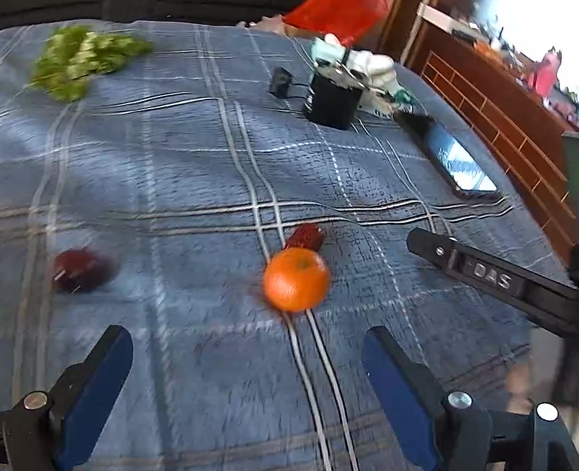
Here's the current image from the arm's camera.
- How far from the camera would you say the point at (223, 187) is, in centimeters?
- That's 23.7cm.
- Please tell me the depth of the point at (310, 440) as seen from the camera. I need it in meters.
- Close to 0.147m.
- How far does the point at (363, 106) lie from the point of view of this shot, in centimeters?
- The depth is 40.1cm.
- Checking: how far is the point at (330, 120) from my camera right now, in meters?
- The camera is 0.338m from the point at (330, 120).
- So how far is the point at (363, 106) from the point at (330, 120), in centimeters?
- I get 9.1cm.
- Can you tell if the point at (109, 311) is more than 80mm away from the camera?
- yes
